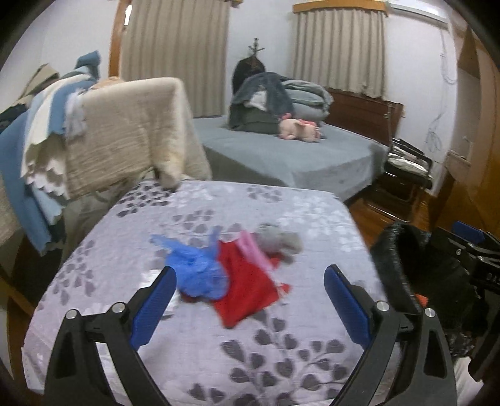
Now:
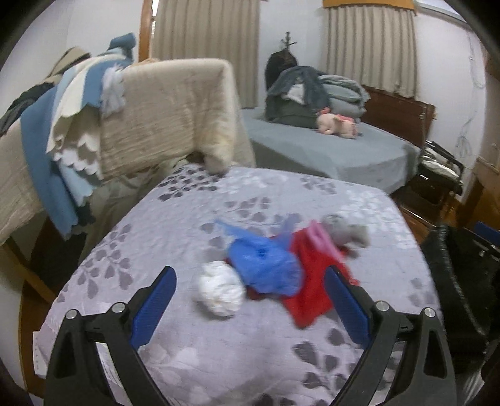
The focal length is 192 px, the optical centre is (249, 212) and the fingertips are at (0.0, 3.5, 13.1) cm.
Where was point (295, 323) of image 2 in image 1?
[223, 323]
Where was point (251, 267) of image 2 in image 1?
[180, 274]
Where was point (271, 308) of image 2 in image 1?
[203, 309]
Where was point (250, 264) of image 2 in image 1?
[179, 272]
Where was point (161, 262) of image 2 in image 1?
[116, 272]
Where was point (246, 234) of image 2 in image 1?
[178, 246]
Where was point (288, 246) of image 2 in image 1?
[215, 255]
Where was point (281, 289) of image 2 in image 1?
[208, 293]
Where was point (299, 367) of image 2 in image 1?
[227, 362]
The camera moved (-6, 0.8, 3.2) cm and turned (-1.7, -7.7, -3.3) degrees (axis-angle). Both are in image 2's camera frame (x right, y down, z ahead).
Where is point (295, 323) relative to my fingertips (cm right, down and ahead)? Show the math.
In image 1: (223, 323)
Lens distortion: too large to triangulate
Estimated depth ~ 17.8 cm
Right of the camera ~ 4.9 cm
Down from the camera ~ 11.9 cm
Offset = (right, down, depth) - fingertips = (4.9, 11.9, 17.8) - (0.0, 3.5, 13.1) = (4.9, 8.4, 4.7) cm
Between the fingers? no
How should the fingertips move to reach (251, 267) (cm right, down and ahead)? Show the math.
In image 1: (180, 274)
Lens distortion: too large to triangulate
Estimated depth ~ 19.3 cm
Right of the camera = (x - centre x) * depth / focal length = (251 - 249) * 19.3 / 192 = 0.2 cm
Down from the camera = (y - centre y) * depth / focal length = (267 - 212) * 19.3 / 192 = 5.5 cm
Offset = (right, down, depth) - fingertips = (0.2, 5.5, 19.3) - (0.0, 3.5, 13.1) = (0.2, 2.0, 6.2) cm
Between the fingers? no
